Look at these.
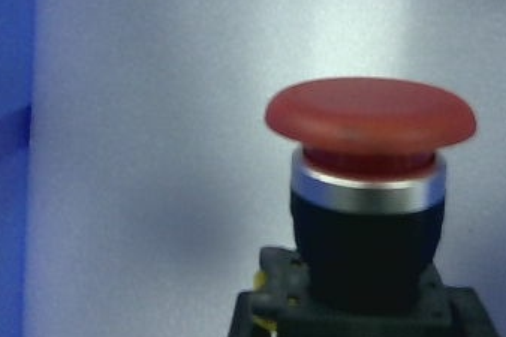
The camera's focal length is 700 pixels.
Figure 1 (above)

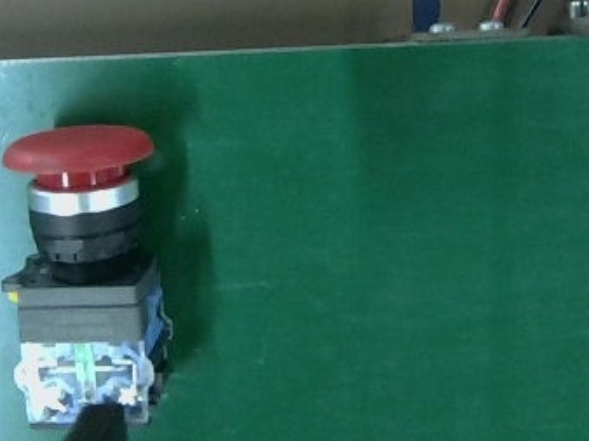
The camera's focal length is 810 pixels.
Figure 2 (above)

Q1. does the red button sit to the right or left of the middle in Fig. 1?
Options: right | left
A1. right

